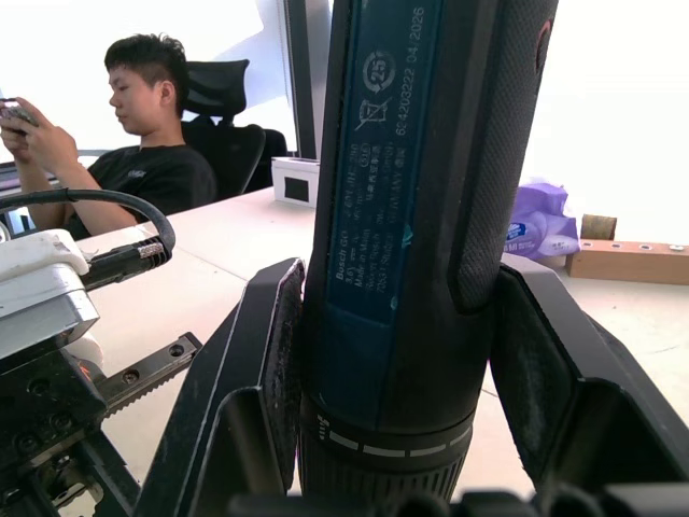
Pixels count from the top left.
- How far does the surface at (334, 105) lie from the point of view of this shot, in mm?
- 69 millimetres
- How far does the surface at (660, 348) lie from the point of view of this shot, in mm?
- 345 millimetres
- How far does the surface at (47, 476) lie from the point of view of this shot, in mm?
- 121 millimetres
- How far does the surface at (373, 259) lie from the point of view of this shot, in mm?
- 70 millimetres
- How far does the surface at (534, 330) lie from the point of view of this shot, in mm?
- 65 millimetres
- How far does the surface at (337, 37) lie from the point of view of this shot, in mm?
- 68 millimetres
